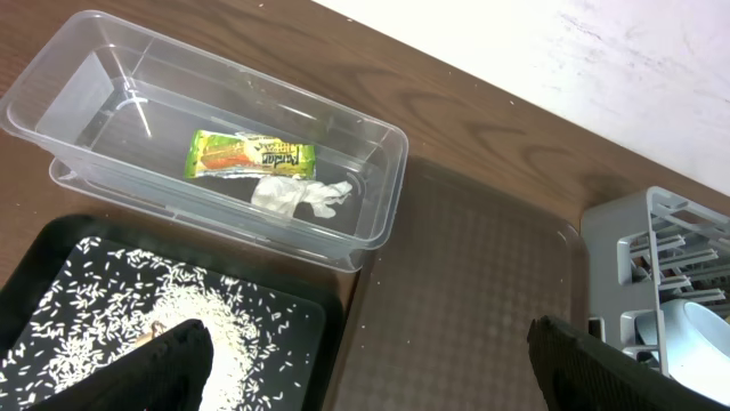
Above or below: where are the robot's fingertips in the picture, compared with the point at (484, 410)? above
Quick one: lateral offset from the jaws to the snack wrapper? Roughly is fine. 136 millimeters to the left
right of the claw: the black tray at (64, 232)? no
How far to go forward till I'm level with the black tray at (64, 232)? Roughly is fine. 224 millimeters
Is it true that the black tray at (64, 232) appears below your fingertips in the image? no
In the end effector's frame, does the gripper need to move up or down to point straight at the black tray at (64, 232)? down
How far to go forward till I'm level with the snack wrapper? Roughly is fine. 321 millimeters
